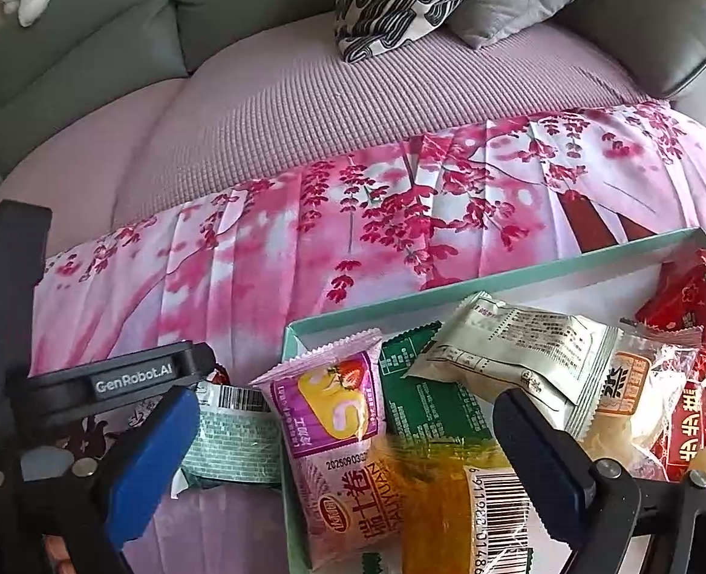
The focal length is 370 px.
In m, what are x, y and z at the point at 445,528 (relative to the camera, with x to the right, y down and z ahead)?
(0.031, 0.081, 0.103)

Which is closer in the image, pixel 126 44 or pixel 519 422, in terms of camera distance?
pixel 519 422

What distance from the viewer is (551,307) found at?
0.199m

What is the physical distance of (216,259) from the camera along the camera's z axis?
0.281 metres

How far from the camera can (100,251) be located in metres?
0.335

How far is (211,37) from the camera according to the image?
0.673m

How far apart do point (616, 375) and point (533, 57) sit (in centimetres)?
41.0

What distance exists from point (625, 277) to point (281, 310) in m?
0.230

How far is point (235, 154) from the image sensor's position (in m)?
0.369

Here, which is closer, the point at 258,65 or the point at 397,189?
the point at 397,189

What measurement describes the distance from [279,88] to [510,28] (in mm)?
310

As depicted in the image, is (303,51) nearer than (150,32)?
Yes

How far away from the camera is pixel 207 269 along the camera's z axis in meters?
0.279

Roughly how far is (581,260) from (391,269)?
0.121 metres

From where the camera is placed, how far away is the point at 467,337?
0.516 ft

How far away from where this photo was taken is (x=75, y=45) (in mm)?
621

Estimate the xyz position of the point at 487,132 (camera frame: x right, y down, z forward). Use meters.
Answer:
(0.123, -0.139, 0.301)
